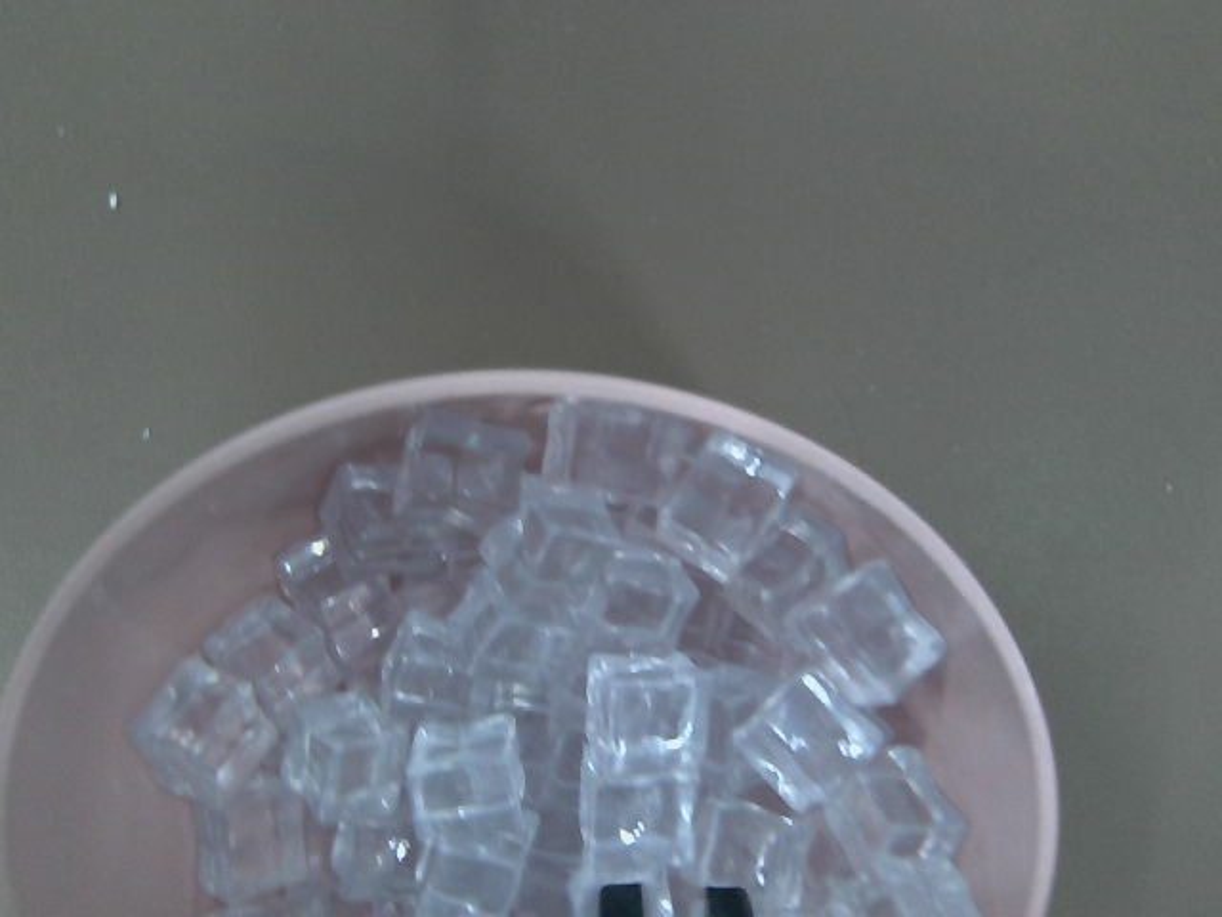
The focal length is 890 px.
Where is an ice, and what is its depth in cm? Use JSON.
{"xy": [205, 736], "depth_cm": 20.4}
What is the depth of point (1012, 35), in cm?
22.0
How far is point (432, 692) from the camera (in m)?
0.21
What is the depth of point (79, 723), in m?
0.19
